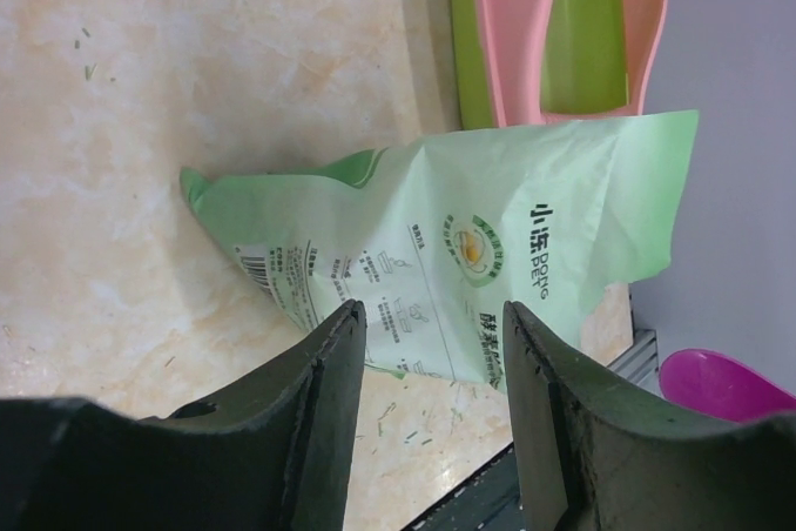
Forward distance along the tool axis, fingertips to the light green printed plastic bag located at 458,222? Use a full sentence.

Looking down the gripper's axis, the fingertips are behind the light green printed plastic bag located at 458,222 by 12.6 cm.

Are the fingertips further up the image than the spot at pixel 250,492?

Yes.

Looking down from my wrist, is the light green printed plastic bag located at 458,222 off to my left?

no

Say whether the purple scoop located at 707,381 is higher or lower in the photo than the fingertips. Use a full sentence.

The purple scoop located at 707,381 is lower in the photo.

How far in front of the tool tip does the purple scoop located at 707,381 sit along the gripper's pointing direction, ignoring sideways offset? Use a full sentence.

The gripper's remaining advance to be level with the purple scoop located at 707,381 is 5.4 cm.

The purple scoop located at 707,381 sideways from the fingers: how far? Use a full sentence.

Centering the tool tip on the purple scoop located at 707,381 calls for a sideways translation of 16.4 cm to the right.

